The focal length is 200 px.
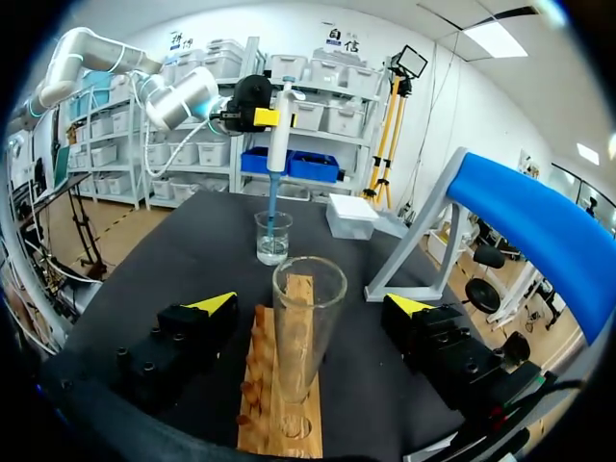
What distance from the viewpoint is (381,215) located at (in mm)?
609

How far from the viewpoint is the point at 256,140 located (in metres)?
2.06

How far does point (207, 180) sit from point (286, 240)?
1.99 meters

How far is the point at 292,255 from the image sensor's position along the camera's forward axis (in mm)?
400

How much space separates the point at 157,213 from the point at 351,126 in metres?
2.21

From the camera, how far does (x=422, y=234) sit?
0.26m

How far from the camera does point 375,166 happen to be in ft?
5.15

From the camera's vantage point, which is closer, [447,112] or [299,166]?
[299,166]

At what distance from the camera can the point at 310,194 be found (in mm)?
2124

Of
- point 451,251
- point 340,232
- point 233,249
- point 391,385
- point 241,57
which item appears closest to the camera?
point 391,385

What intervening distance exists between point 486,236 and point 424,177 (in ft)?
4.50

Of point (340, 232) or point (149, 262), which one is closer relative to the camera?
point (149, 262)

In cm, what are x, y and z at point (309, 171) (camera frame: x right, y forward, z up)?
(-2.4, 166.4, 44.8)

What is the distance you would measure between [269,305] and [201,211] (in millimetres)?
358

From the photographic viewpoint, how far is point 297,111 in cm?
141.6

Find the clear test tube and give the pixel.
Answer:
(305, 326)

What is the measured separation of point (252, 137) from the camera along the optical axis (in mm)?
2007

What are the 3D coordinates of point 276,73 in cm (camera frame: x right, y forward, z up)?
(-29.2, 131.0, 124.5)
